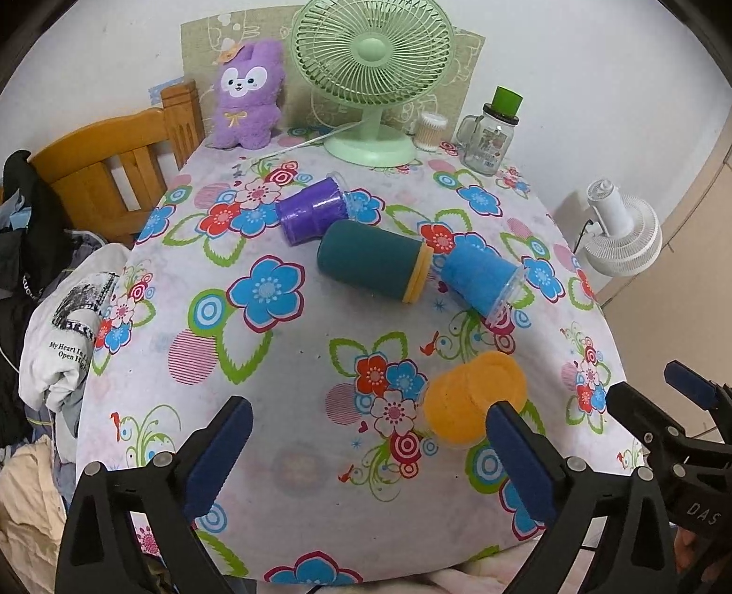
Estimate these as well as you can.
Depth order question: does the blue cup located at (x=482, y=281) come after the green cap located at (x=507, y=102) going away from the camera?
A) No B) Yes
A) No

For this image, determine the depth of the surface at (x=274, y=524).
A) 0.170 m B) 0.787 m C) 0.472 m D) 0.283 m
A) 0.170 m

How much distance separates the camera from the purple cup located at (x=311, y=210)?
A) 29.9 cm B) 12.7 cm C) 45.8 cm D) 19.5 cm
A) 29.9 cm

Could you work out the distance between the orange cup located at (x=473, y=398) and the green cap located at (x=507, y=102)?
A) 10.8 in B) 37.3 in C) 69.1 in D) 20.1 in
D) 20.1 in

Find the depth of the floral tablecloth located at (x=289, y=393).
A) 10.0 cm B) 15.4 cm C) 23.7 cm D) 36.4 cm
C) 23.7 cm

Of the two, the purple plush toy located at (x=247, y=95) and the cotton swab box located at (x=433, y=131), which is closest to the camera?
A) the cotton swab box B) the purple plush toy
B) the purple plush toy

